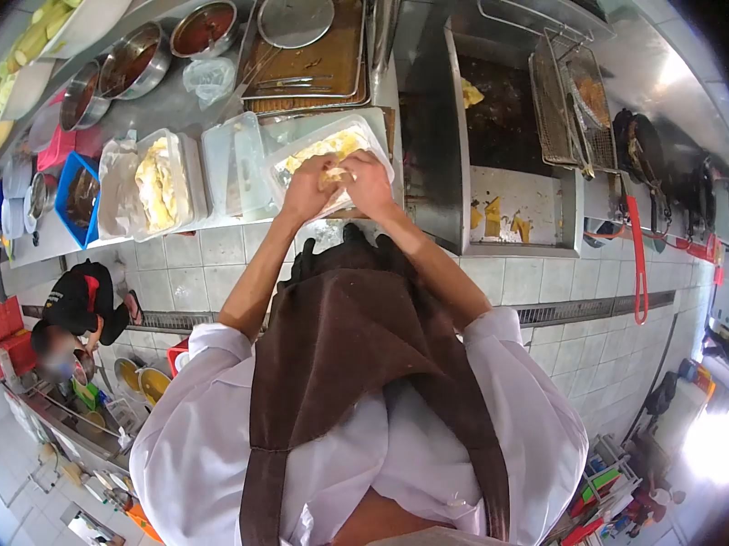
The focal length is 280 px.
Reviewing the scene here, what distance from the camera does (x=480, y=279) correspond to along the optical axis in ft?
5.17

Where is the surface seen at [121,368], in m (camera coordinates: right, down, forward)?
(-2.065, 0.799, 1.608)

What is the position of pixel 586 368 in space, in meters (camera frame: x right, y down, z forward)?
(1.840, 0.749, 1.660)

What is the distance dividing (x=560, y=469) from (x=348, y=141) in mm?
647

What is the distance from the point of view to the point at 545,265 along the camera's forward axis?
1.55 metres

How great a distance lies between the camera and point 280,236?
0.46m

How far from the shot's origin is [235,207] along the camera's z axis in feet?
2.01

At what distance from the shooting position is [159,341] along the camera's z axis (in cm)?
173.3

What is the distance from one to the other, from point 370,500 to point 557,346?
6.814ft

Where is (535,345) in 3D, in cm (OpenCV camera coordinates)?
(120.6, 48.8, 165.3)

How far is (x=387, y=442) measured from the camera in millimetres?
173

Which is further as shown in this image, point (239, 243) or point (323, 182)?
point (239, 243)

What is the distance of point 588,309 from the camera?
5.588 feet

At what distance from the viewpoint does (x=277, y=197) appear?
59.3cm

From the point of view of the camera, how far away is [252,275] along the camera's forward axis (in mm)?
440

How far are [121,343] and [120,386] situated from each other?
393 millimetres

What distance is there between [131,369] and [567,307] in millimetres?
3363

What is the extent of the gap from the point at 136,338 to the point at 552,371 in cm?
329.9

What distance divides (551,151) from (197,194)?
0.84 meters
